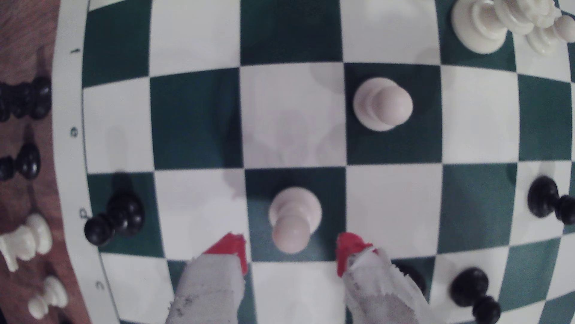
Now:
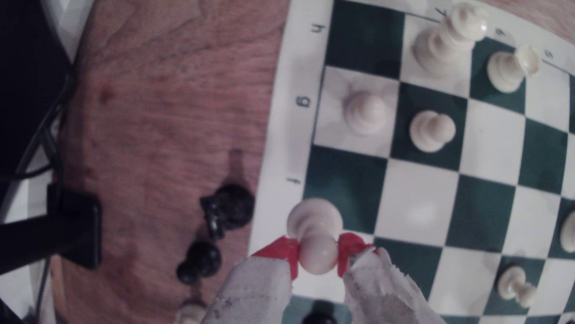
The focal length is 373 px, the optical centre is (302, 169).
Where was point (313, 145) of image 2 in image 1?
[88, 12]
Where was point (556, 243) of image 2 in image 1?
[452, 42]
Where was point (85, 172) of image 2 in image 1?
out of view
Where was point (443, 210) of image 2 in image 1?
[226, 22]
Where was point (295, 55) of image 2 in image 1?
out of view
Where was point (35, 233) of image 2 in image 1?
out of view
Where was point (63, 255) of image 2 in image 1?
out of view
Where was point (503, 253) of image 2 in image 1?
[348, 61]
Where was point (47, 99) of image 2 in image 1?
out of view
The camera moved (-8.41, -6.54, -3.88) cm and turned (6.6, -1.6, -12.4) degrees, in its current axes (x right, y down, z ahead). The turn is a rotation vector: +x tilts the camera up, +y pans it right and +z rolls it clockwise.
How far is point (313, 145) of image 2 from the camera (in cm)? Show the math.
Match in image 1: (88, 12)
Lens distortion: too large to triangulate
Depth by eye: about 17.6 cm
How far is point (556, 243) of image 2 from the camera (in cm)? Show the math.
Match in image 1: (452, 42)
Lens distortion: too large to triangulate
Depth by eye: about 16.6 cm
